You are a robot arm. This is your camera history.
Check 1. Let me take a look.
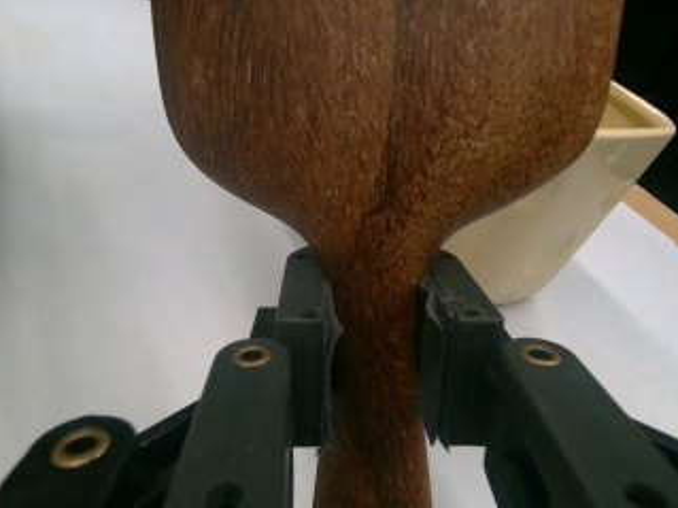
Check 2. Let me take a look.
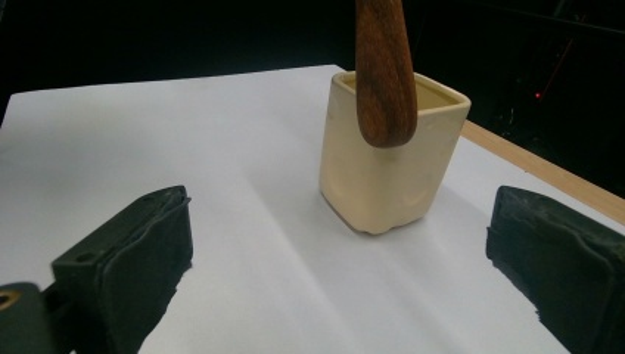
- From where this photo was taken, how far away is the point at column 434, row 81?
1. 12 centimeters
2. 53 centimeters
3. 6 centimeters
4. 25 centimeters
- 4.
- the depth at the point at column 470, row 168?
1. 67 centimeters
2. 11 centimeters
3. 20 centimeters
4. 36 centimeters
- 4.
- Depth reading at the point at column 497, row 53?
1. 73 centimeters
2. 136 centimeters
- 2.
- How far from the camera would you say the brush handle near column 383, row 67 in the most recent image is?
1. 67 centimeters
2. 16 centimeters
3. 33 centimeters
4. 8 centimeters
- 2.
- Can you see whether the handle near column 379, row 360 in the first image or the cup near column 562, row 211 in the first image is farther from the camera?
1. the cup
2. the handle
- 1.
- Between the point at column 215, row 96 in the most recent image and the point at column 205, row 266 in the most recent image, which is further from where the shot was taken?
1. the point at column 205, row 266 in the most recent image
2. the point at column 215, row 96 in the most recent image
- 2.
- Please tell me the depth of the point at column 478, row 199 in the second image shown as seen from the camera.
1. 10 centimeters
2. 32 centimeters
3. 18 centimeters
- 2.
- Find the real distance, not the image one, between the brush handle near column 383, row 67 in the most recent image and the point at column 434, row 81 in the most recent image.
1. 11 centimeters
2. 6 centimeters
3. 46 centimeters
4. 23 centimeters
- 1.
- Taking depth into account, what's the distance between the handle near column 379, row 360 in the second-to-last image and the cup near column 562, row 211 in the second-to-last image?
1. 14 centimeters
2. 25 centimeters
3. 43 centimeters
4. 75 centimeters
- 1.
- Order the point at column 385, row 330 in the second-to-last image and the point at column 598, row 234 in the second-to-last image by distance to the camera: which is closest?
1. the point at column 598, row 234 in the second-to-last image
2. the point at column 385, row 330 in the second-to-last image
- 2.
